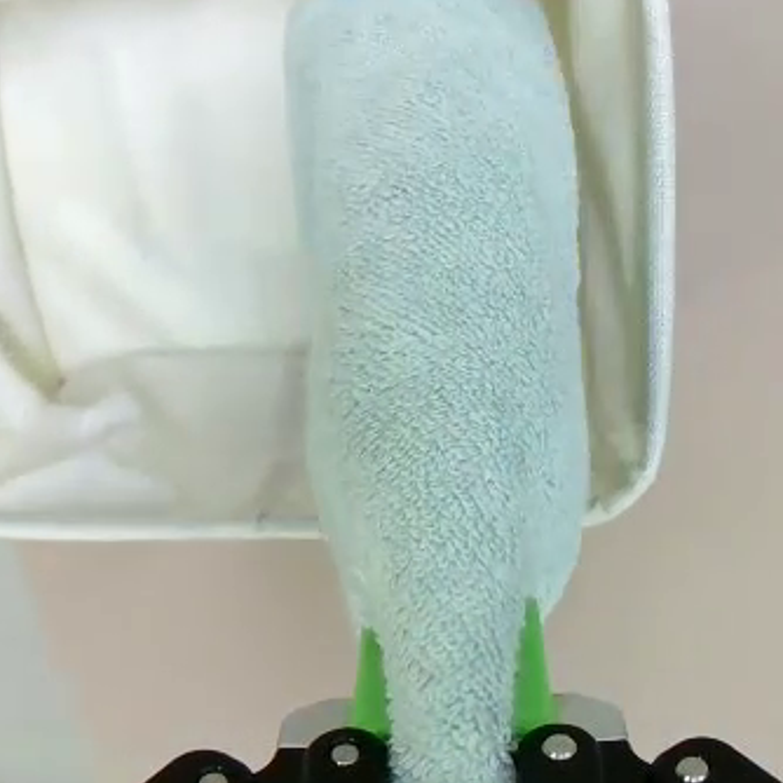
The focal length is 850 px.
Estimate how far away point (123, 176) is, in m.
0.35
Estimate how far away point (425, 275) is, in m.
0.14
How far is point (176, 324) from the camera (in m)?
0.38
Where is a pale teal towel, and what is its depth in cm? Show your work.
Pixel: (423, 73)
Edges: (307, 446), (584, 431)
Size in pixels = sqrt((584 - 307)**2 + (446 - 431)**2) = 277 px
Real size ~ 5.2 cm
Distance from the camera = focal length * real size / size in pixels = 850 * 5.2 / 277 = 16.0 cm
